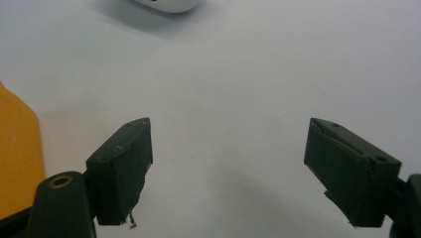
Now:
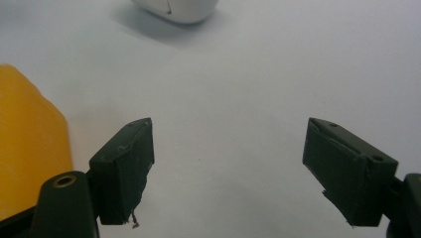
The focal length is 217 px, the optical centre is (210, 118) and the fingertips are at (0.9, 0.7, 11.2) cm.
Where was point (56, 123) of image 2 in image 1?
[23, 120]
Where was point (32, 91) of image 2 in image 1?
out of view
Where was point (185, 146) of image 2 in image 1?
[176, 143]
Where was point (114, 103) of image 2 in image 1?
[94, 99]
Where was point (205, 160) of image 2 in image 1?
[199, 157]
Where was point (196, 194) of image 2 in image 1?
[191, 195]
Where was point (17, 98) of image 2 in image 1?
out of view
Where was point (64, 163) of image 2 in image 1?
[32, 164]
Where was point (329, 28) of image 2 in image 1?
[323, 20]
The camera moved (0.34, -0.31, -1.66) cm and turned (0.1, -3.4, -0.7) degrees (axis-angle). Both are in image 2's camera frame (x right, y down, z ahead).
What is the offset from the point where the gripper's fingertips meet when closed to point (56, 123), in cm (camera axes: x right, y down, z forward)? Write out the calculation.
Same point in image 1: (23, 120)
Lens distortion: small
With the camera's turn undone = (23, 120) rotated by (-0.1, 3.4, 0.7) degrees = (44, 118)
Shift in x = 44 - 56 = -12 px
Pixels from centre = 44 - 210 = -166 px
Depth = (focal length * move right - pixels from centre * move ahead) / shift = (217 * 0.34 - (-166) * (-1.66)) / (-12) = (73.78 - 275.56) / (-12) = -201.78 / (-12) = 16.8 cm
Right of the camera: about -12.1 cm
Down from the camera: about 0.4 cm
Offset = (right, down, depth) - fingertips = (-12.1, 0.4, 16.8) - (0.9, 0.7, 11.2) = (-13.0, -0.3, 5.6) cm
Would closing now pinch that exact spot? no
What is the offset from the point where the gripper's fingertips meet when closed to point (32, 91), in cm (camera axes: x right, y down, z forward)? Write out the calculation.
Same point in image 1: out of view, so can't triangulate
Depth: about 14.7 cm
Right of the camera: about -12.2 cm
Down from the camera: about -1.9 cm
Offset = (right, down, depth) - fingertips = (-12.2, -1.9, 14.7) - (0.9, 0.7, 11.2) = (-13.1, -2.6, 3.5) cm
Would closing now pinch that exact spot? no
